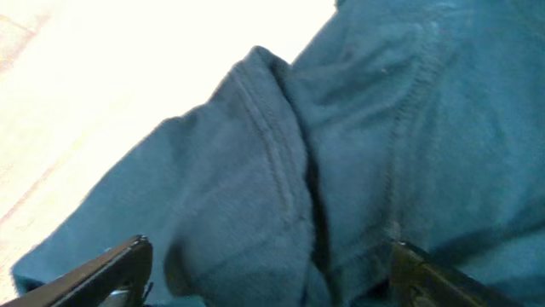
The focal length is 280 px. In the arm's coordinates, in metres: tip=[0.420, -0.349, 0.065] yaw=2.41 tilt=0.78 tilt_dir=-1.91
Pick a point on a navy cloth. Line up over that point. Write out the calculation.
Navy cloth: at (349, 150)
Spot straight below the gripper: (301, 245)
Error right in the picture: about 0.024 m
Error up in the picture: about 0.046 m
Picture right, in the arm's axes = (cos(yaw), sin(yaw)) = (cos(2.41), sin(2.41)) = (-0.744, 0.668)
Picture up, in the arm's axes = (-sin(yaw), cos(yaw)) = (-0.668, -0.744)
Move = error right * picture right + error up * picture up = 0.024 * (-0.744, 0.668) + 0.046 * (-0.668, -0.744) = (-0.049, -0.018) m
New position = tip + move = (0.420, -0.349) + (-0.049, -0.018) = (0.371, -0.367) m
Distance to move = sqrt((-0.049)^2 + (-0.018)^2) = 0.052 m
Lined up to begin with (within 0.02 m)? 0.052 >= 0.02, so no
